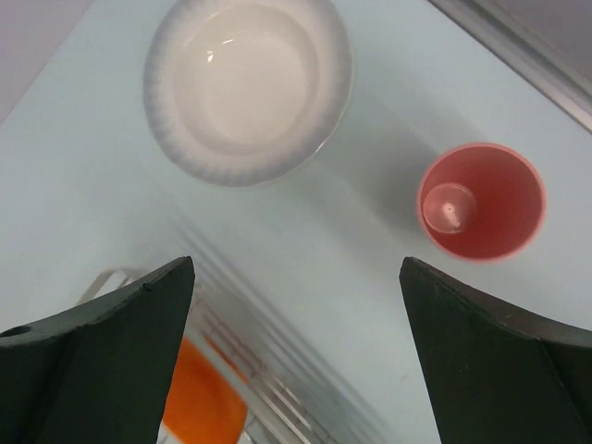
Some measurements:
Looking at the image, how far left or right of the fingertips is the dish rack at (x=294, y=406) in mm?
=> 4mm to the left
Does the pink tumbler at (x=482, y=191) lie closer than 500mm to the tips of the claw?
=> Yes
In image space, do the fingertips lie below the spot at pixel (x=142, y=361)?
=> No
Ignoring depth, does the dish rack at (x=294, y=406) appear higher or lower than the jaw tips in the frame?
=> Lower
